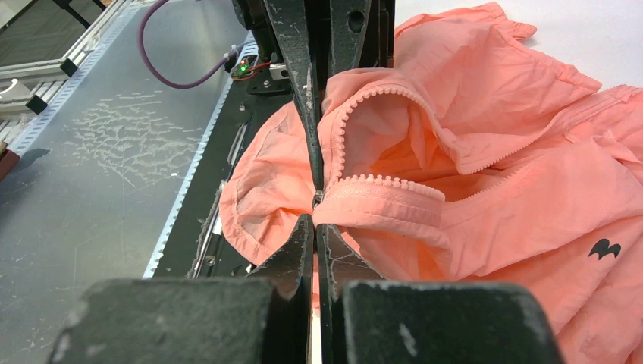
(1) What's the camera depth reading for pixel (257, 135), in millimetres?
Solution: 441 mm.
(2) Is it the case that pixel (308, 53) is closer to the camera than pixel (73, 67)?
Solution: Yes.
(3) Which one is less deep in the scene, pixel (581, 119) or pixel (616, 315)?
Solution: Pixel (616, 315).
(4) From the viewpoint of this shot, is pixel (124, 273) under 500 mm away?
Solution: Yes.
